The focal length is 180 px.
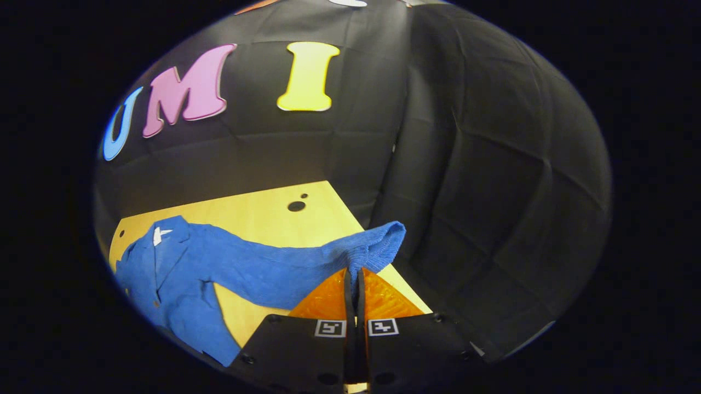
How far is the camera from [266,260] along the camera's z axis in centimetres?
28.3

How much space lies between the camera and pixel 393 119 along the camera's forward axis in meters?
0.623

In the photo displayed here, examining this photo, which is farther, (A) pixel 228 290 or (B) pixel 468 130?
(B) pixel 468 130

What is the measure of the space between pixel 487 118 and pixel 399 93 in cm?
36.2

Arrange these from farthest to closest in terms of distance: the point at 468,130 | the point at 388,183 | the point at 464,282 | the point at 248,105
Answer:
the point at 388,183
the point at 464,282
the point at 468,130
the point at 248,105

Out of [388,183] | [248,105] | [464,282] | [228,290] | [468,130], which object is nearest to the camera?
[228,290]

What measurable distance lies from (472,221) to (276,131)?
0.722 meters

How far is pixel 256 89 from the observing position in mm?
356

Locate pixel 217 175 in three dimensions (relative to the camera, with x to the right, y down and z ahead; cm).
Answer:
(-45.3, -9.8, 46.2)

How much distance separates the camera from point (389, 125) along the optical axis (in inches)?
24.89

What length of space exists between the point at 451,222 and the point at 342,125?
0.555 meters

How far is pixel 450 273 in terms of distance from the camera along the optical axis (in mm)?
579

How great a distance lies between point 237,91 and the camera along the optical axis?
329 millimetres

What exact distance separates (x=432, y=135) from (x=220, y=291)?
0.793m

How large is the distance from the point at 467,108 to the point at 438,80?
0.189 m

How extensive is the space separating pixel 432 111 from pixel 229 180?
0.784 metres

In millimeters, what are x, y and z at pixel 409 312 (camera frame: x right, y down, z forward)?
(31, 67, 72)

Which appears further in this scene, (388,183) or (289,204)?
(388,183)

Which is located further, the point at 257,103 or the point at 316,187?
the point at 316,187

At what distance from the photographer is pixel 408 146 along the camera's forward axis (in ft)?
2.136

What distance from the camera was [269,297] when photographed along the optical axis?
0.218 metres

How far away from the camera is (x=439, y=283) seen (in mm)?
624

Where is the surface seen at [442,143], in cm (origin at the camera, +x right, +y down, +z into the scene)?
(33.1, -23.9, 54.9)
